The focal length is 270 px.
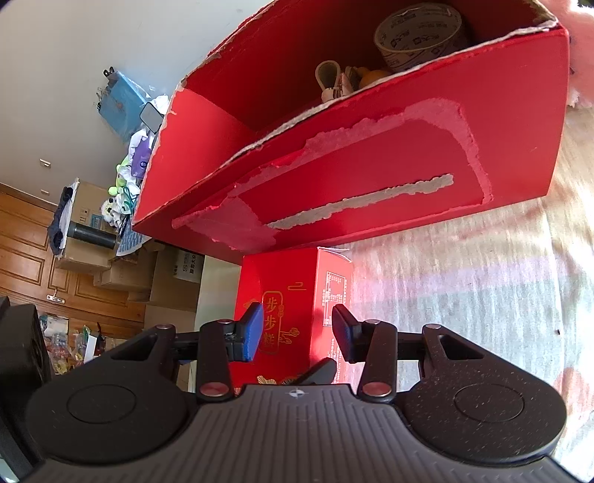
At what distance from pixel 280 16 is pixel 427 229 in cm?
22.6

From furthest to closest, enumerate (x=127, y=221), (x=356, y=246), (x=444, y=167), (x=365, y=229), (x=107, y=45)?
(x=127, y=221) → (x=107, y=45) → (x=356, y=246) → (x=365, y=229) → (x=444, y=167)

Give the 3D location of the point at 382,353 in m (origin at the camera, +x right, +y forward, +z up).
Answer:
(0.024, 0.072, -0.032)

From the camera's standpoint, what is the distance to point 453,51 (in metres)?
0.143

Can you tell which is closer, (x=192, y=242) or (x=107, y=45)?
(x=192, y=242)

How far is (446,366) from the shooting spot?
2.39 inches

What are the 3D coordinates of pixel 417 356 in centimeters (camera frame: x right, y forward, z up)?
(4.1, 8.3, -3.9)

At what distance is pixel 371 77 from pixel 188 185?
0.200 meters

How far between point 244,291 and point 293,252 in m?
0.056

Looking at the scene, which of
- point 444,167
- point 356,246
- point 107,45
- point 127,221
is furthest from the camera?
point 127,221

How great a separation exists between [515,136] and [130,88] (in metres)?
0.916

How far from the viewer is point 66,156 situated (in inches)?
40.61

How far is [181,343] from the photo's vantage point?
8.3cm

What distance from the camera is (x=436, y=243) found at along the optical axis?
0.171 metres

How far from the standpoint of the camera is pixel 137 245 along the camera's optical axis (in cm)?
63.9

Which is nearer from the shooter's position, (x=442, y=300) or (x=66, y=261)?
(x=442, y=300)

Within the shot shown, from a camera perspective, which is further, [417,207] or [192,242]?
[192,242]

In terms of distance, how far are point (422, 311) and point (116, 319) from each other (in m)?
2.579

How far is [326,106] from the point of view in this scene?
0.292ft

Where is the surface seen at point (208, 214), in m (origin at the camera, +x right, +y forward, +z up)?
(-0.056, 0.169, 0.016)

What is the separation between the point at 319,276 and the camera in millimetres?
178

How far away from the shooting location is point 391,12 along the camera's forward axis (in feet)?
0.588

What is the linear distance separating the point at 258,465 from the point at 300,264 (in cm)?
15.4
